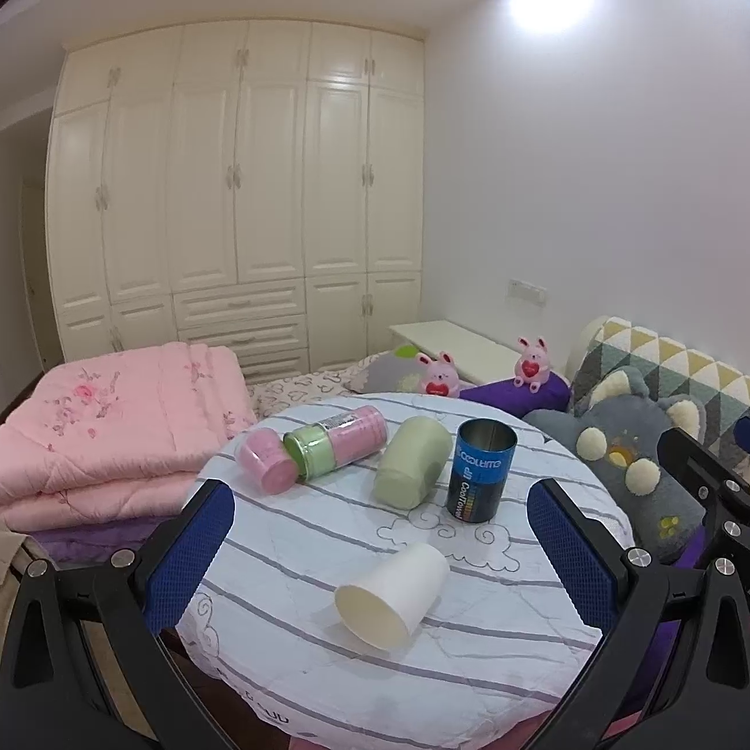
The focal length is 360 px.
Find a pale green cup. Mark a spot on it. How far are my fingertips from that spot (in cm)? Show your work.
Where the fingertips would meet: at (377, 472), depth ≈ 13.1 cm
Pale green cup: at (412, 462), depth ≈ 39.4 cm
Ahead = object depth − fingertip depth = 39.4 − 13.1 = 26.3 cm
Right of the fingertips ≈ 3.9 cm
Down from the fingertips ≈ 5.8 cm
Distance = √(ahead² + right² + down²) = √(26.3² + 3.9² + 5.8²) = 27.2 cm
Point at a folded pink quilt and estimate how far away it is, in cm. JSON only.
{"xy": [109, 427], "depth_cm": 77.4}
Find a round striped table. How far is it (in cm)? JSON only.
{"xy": [502, 652], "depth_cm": 21.9}
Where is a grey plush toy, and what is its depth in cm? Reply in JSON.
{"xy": [634, 462], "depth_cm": 69.7}
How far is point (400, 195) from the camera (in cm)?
202.2
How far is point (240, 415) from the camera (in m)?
1.08
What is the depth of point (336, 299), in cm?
212.3
